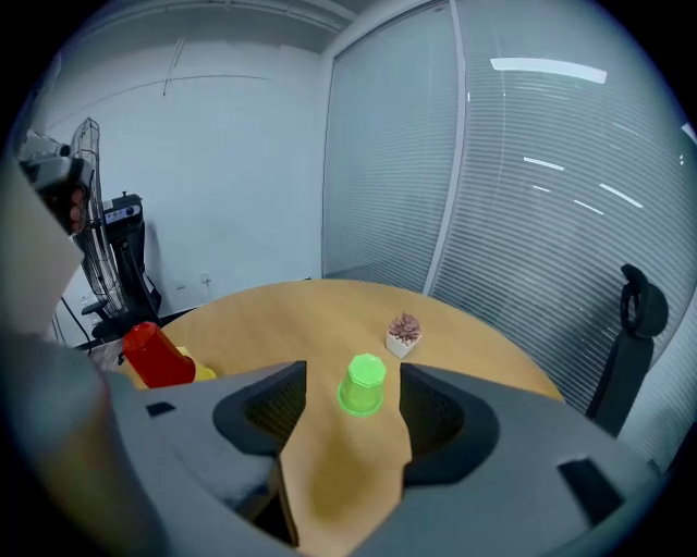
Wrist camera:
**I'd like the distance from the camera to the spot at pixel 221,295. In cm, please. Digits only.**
139.9

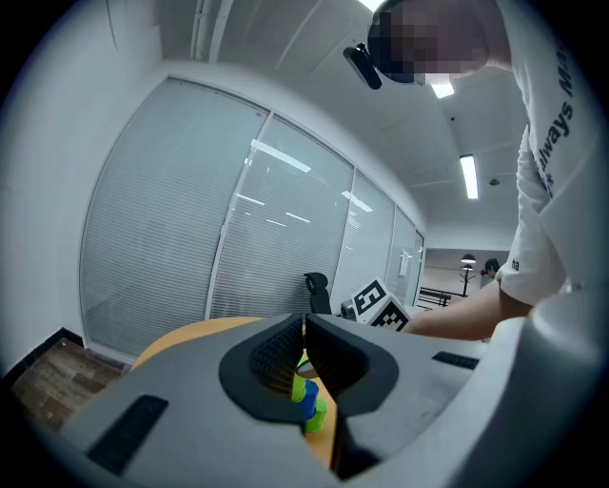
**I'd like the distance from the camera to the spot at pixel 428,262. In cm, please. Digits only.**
342.5

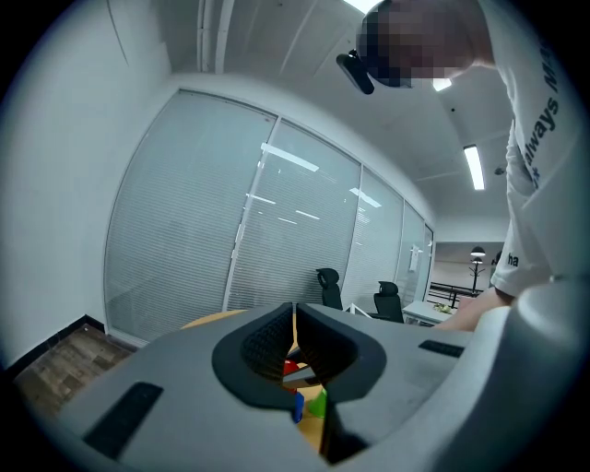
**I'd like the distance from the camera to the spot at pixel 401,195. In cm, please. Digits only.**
190.9

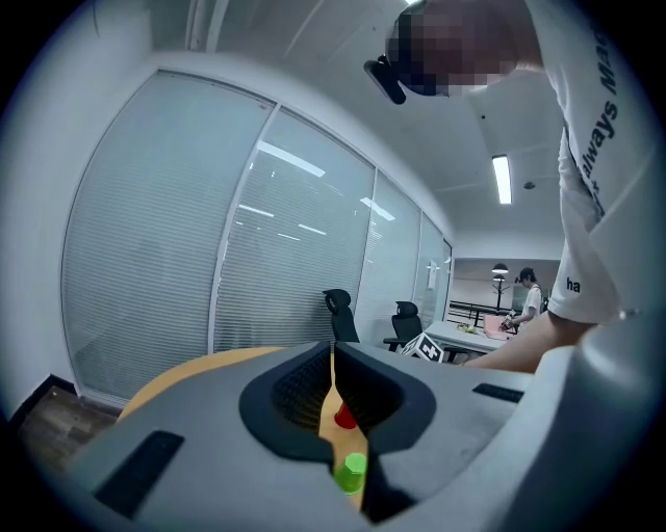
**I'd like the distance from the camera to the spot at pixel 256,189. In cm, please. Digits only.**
85.6

